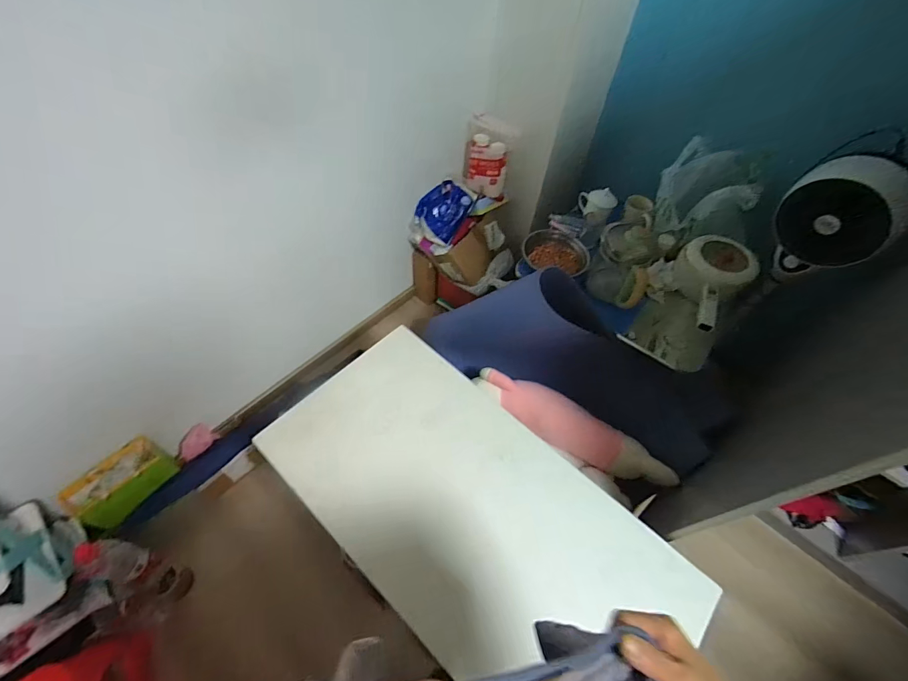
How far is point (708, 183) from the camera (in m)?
1.10
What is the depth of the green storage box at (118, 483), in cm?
112.2
